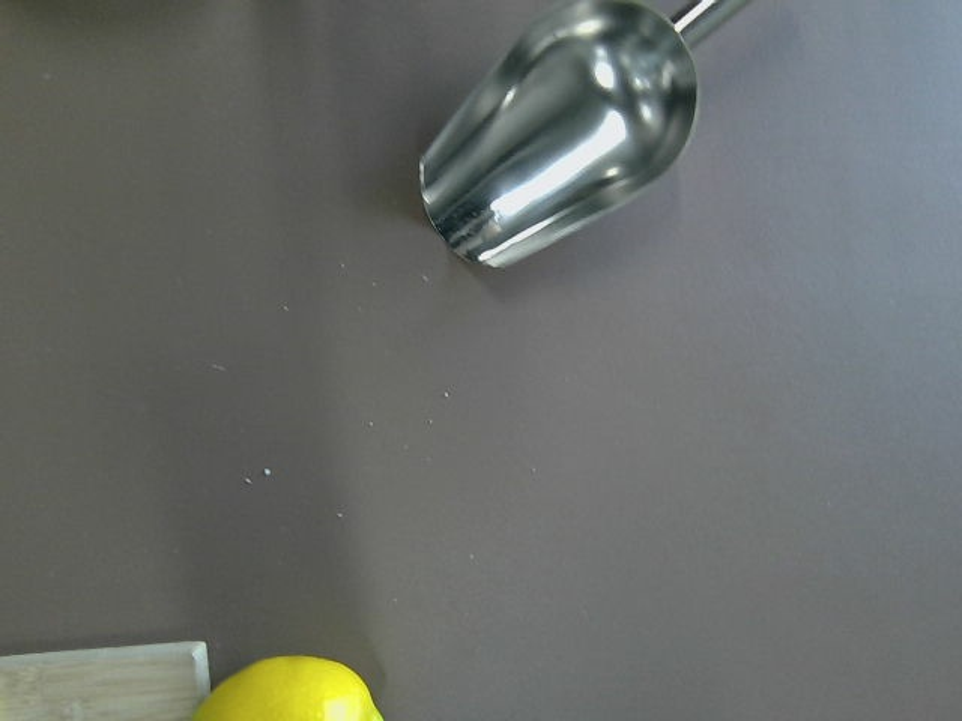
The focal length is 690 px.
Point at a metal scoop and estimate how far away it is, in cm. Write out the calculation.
Location: (582, 116)
Opposite edges: (514, 48), (656, 175)
Span in pixels = √((656 − 514)² + (175 − 48)²) = 191 px
Real span ≈ 9.4 cm
Depth = focal length × real span / span in pixels = 690 × 9.4 / 191 = 34.0 cm
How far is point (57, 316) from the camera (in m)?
0.36
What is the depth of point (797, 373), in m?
0.38
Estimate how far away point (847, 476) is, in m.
0.38
